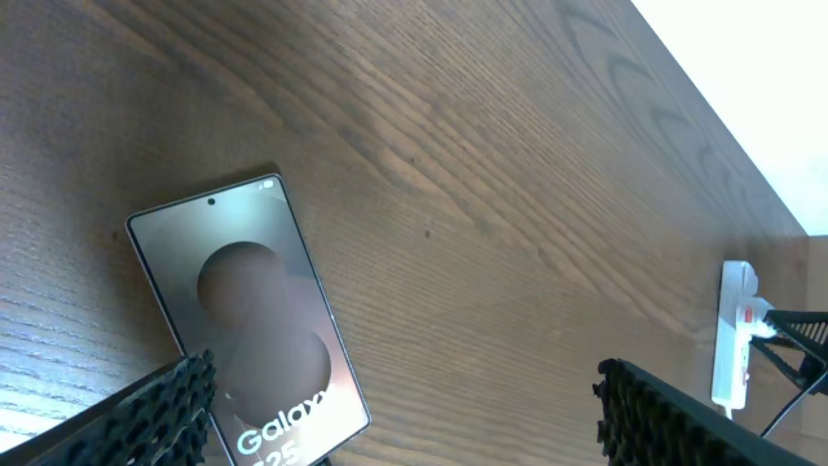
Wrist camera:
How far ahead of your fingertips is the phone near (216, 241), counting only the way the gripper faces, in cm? Approximately 11.8 centimetres
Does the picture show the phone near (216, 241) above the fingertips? Yes
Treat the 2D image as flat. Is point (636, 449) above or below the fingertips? Below
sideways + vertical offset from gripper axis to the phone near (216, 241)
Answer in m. Left: 0.101 metres / down: 0.025 metres
